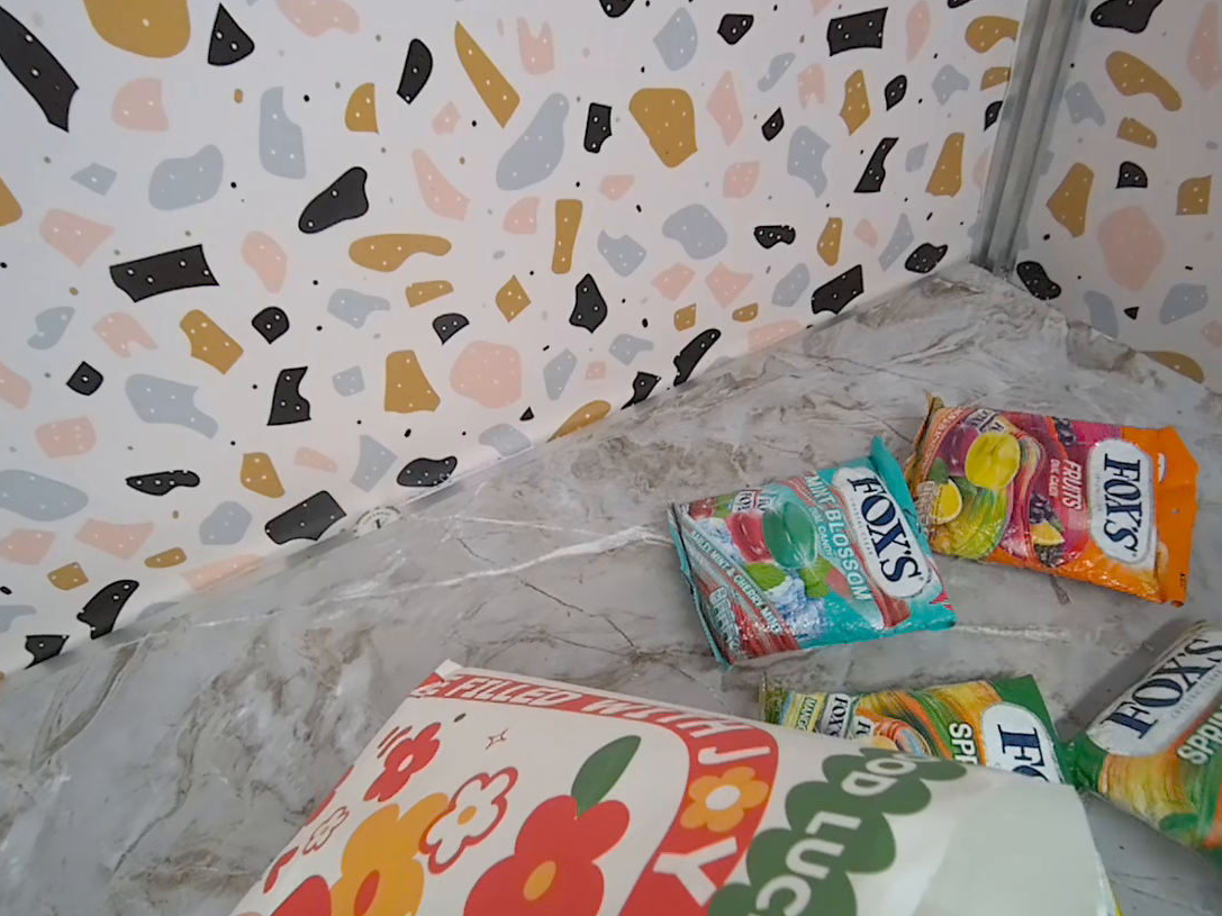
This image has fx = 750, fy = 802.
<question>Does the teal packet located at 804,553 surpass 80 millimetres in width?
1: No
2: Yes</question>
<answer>2</answer>
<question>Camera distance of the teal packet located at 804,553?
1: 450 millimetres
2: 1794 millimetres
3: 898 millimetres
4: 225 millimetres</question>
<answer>1</answer>
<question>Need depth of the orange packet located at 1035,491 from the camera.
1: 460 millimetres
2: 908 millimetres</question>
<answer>1</answer>
